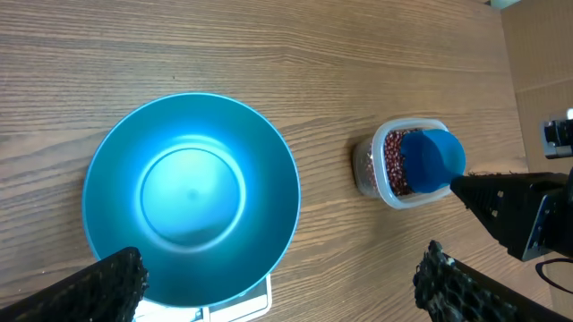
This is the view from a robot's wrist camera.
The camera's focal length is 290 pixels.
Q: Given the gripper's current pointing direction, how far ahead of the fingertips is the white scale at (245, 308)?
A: 14.6 cm.
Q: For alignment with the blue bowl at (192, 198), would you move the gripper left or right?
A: Left.
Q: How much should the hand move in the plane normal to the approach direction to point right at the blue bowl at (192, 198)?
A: Left: 9.6 cm; down: 9.0 cm.
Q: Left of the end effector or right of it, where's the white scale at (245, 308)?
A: Left.
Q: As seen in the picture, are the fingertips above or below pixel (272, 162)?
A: Below.
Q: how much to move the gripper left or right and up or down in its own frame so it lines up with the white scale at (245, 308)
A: Left: 4.6 cm; down: 21.6 cm.
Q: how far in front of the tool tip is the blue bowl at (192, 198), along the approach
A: 17.5 cm.
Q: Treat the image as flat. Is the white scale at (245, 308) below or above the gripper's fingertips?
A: Below.
